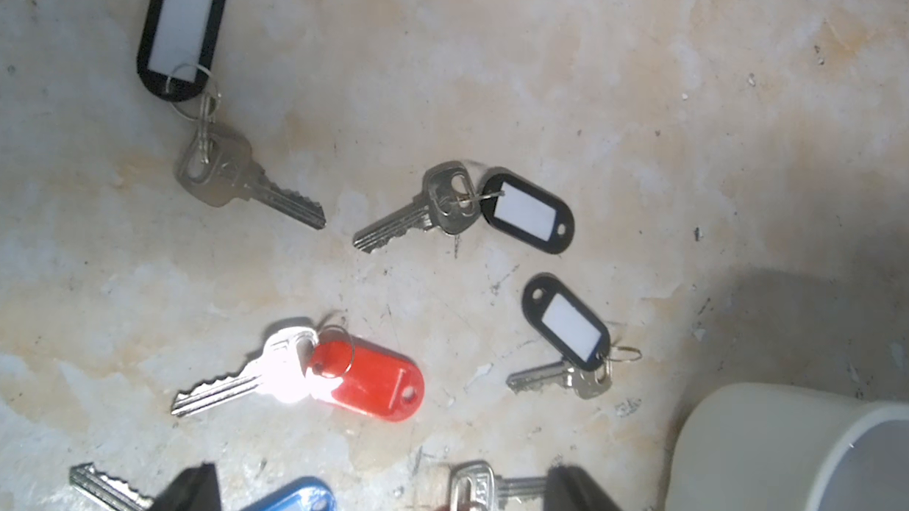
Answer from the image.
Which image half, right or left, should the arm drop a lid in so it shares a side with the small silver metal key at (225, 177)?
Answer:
left
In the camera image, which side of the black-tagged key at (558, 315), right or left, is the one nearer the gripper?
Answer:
left
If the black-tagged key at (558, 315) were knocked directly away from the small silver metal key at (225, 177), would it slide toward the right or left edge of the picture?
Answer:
right
